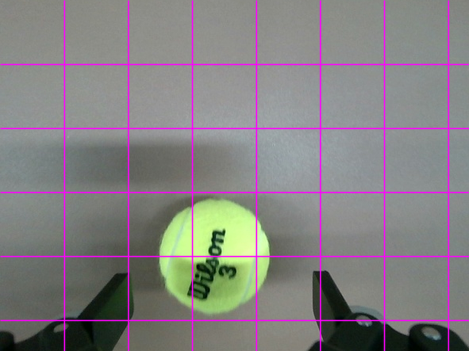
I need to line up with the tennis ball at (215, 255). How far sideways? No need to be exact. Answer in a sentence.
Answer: Measured sideways from the fingers, the position of the tennis ball at (215, 255) is 4mm left.
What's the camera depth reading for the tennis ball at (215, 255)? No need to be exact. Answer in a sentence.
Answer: The distance from the camera to the tennis ball at (215, 255) comes out to 162mm.
